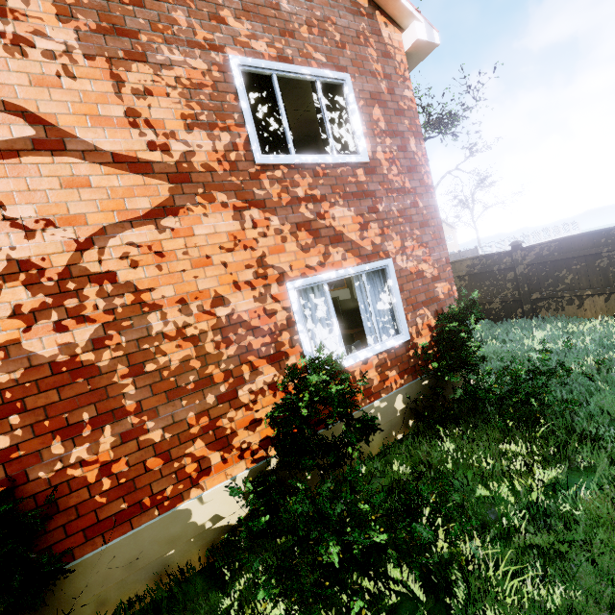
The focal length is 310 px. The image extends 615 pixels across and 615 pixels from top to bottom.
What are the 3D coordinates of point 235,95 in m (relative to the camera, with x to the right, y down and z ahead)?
(-0.93, -2.75, 3.98)

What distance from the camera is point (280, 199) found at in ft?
13.8

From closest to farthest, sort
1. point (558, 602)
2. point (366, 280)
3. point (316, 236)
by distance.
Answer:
point (558, 602)
point (316, 236)
point (366, 280)

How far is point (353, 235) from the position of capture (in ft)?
15.7

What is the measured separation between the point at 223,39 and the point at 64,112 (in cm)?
218

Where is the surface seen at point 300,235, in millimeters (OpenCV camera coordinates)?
(-101, -1005, 4316)

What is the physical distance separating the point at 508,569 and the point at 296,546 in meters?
1.94

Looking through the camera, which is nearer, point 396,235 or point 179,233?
point 179,233

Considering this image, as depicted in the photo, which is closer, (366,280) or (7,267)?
(7,267)

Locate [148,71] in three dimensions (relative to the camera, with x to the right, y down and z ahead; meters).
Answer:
(-1.81, -2.68, 3.49)

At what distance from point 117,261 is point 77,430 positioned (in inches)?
67.4

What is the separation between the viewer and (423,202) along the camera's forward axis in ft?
18.4

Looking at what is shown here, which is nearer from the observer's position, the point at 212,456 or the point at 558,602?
the point at 558,602

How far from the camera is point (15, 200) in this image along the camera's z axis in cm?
287

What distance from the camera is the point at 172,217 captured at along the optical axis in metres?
3.52

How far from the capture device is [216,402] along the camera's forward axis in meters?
3.63

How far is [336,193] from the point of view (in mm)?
4672

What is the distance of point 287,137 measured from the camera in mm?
4344

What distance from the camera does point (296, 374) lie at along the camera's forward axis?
3324mm

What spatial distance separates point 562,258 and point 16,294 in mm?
11037

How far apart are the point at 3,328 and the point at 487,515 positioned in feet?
15.9

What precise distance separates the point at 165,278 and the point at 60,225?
106 cm

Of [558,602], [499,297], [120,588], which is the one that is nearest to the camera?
[558,602]
